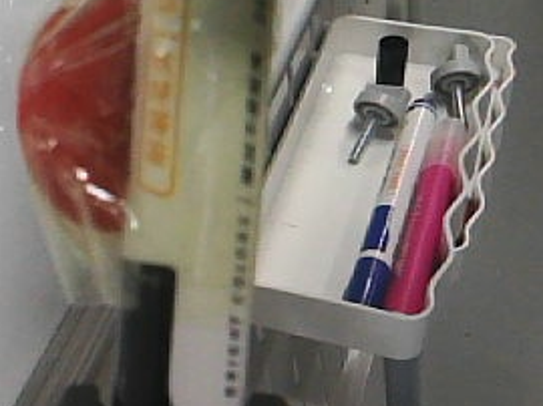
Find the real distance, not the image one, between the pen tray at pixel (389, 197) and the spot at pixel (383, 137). My estimate is 5.5 cm.
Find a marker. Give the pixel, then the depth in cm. (188, 248), 10.7 cm
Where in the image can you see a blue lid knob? There isn't a blue lid knob in this view.
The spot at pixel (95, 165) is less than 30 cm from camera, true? yes
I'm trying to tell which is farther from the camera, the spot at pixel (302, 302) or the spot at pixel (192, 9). Probably the spot at pixel (302, 302).
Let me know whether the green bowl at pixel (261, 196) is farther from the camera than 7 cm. I'd need a view that shows the green bowl, and this one doesn't.
